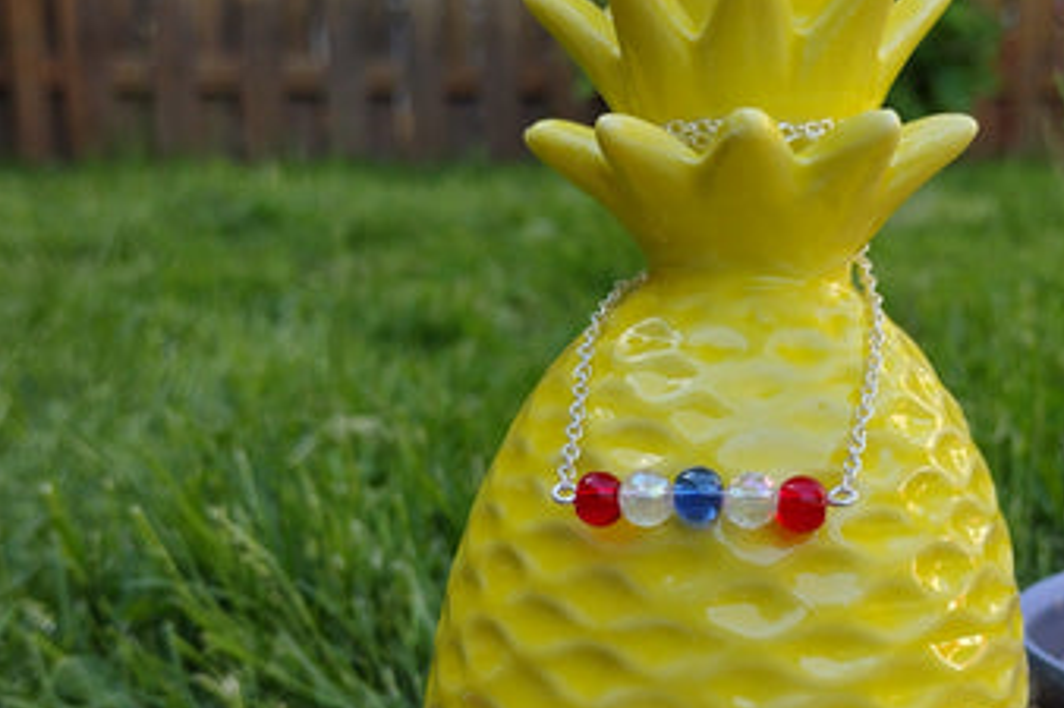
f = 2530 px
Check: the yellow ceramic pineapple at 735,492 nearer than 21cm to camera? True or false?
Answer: false
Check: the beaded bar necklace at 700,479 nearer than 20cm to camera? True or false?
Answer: false
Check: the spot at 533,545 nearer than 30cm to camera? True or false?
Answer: false
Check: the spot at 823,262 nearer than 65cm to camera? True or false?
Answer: true
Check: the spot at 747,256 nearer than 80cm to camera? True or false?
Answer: true
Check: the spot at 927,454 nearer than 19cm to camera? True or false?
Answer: false
